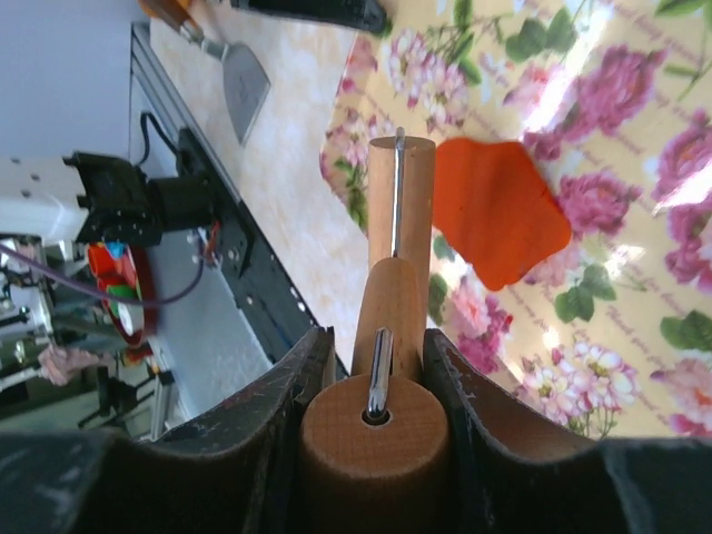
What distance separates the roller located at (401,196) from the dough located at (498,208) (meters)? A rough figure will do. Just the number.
0.12

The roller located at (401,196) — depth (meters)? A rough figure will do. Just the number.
0.15

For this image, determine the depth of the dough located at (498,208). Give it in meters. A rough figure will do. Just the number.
0.25

